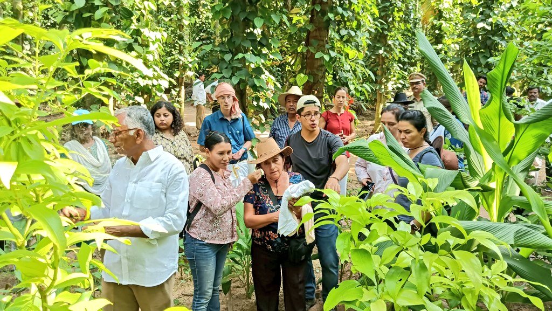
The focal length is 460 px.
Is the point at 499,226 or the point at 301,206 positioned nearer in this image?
the point at 499,226

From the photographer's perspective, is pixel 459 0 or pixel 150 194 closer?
pixel 150 194

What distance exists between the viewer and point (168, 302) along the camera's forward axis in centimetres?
282

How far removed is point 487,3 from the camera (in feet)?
29.1

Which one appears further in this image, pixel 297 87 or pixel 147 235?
pixel 297 87

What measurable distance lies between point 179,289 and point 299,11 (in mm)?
4012

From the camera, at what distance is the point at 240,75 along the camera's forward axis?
536 centimetres

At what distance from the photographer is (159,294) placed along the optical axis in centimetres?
276

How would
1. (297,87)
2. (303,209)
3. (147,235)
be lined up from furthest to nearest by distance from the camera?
(297,87)
(303,209)
(147,235)

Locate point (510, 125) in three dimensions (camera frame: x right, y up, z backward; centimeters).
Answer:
(102, 13, -201)

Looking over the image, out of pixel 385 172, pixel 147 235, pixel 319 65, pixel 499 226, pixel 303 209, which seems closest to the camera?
pixel 499 226

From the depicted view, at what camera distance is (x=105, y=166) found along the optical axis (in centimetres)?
463

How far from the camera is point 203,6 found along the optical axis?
1548cm

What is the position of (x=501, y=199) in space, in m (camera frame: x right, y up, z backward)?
(1.01, -0.20, -2.07)

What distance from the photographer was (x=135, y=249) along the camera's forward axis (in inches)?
104

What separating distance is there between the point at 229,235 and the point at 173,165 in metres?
0.82

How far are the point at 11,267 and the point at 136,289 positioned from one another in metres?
2.57

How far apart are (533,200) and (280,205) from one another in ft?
6.31

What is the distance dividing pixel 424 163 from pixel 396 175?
0.29 metres

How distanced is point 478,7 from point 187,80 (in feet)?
42.9

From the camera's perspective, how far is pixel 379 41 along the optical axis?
1209 centimetres

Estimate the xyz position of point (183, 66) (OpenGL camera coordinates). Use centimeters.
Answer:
(-267, 256, -1330)

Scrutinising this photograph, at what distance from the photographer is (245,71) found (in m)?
5.41
